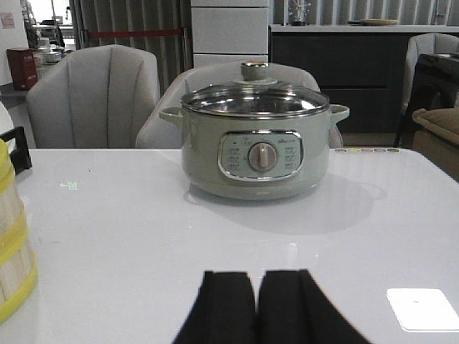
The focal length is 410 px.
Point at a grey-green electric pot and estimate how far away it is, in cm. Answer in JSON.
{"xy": [256, 131], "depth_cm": 56.1}
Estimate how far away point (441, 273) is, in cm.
45.8
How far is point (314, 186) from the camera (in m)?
0.70
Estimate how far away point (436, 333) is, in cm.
36.7
